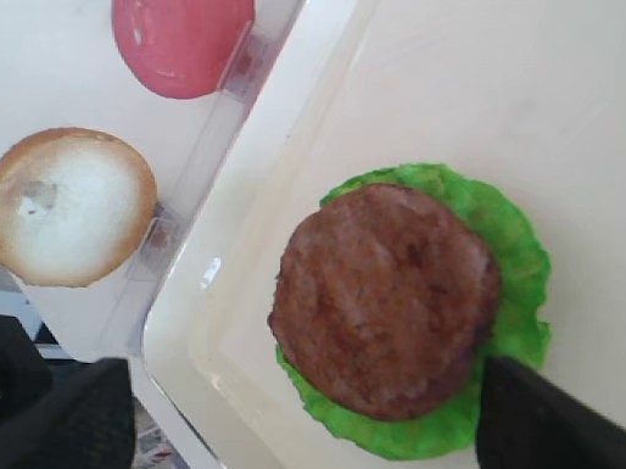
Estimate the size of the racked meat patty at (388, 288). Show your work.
Real size ≈ 8.3 cm
Opposite edges: (334, 400), (432, 199)
Size in pixels = √((432 - 334)² + (400 - 199)²) = 224 px
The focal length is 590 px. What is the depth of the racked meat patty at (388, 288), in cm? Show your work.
Depth = focal length × real size / size in pixels = 590 × 8.3 / 224 = 21.9 cm
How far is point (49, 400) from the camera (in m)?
0.099
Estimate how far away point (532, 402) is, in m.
0.097
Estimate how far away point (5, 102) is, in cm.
53.4
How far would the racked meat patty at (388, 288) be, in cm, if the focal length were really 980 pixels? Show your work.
Depth = focal length × real size / size in pixels = 980 × 8.3 / 224 = 36.3 cm
